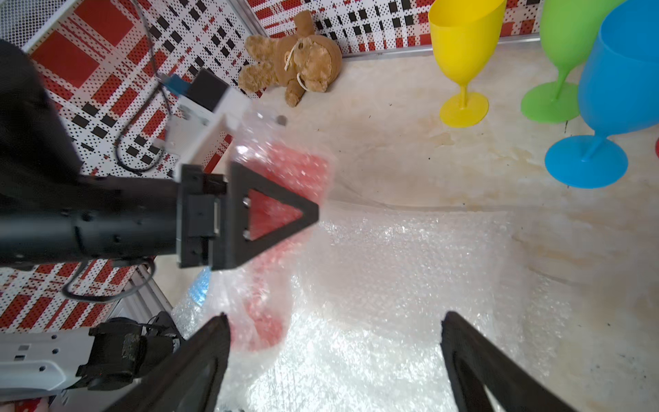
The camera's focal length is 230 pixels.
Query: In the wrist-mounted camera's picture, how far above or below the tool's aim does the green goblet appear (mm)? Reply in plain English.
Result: Offset is 137 millimetres up.
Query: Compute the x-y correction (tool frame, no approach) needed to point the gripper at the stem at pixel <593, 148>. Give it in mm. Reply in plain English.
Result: Correction is 324 millimetres to the right and 17 millimetres up.
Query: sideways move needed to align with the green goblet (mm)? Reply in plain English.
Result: 234 millimetres to the right, roughly.
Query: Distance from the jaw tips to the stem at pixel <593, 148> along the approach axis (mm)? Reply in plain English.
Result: Around 225 millimetres to go.
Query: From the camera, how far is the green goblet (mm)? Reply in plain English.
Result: I'd estimate 224 millimetres.
